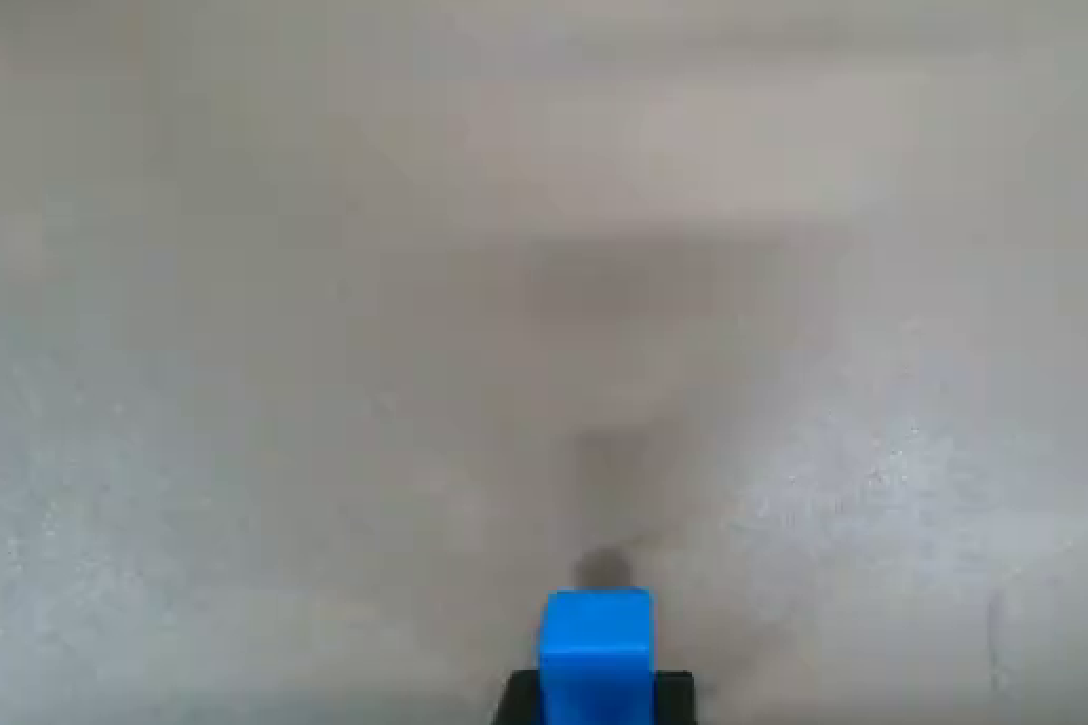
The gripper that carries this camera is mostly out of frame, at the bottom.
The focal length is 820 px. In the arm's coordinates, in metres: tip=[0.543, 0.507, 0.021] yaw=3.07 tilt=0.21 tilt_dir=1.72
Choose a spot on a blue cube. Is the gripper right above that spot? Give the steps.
Blue cube: at (597, 650)
Going straight down, the gripper lands at: (607, 706)
Error right in the picture: about -0.001 m
Error up in the picture: about 0.024 m
Picture right, in the arm's axes = (cos(yaw), sin(yaw)) = (cos(3.07), sin(3.07)) = (-0.997, 0.072)
Picture up, in the arm's axes = (-sin(yaw), cos(yaw)) = (-0.072, -0.997)
Move = error right * picture right + error up * picture up = -0.001 * (-0.997, 0.072) + 0.024 * (-0.072, -0.997) = (-0.001, -0.024) m
Target = tip + move = (0.543, 0.507) + (-0.001, -0.024) = (0.542, 0.483) m
Length of the move = sqrt((-0.001)^2 + (-0.024)^2) = 0.024 m
Lined up (within 0.02 m)? 0.024 >= 0.02, so no
